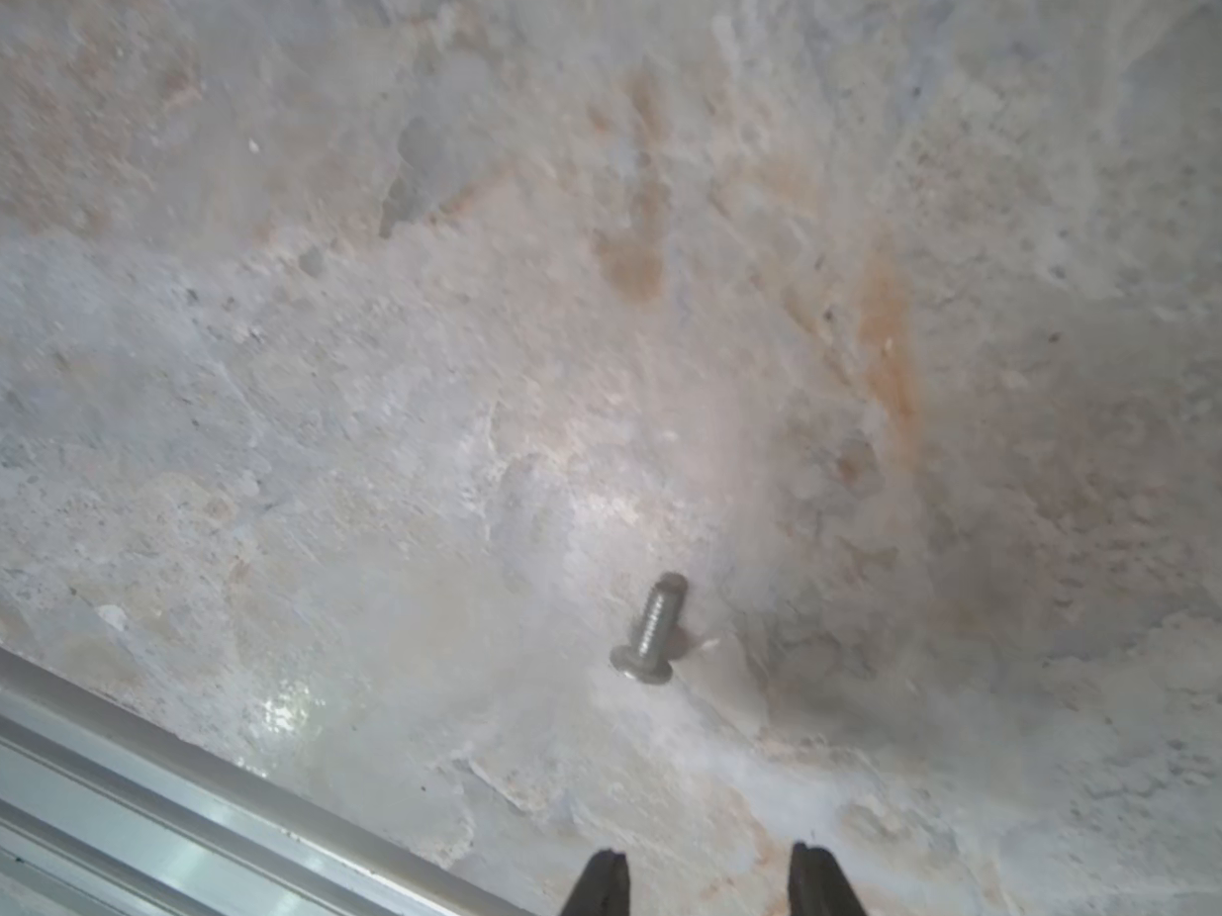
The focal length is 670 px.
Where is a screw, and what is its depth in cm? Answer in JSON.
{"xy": [641, 659], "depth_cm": 12.8}
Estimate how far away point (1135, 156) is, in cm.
8.7
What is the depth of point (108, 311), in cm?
13.4
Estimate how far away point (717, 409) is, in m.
0.111
